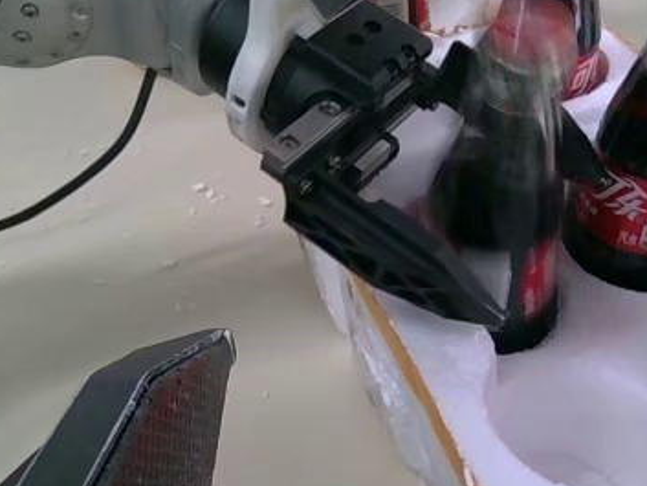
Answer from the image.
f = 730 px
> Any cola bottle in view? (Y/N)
Y
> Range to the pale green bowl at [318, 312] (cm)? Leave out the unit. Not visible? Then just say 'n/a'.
n/a
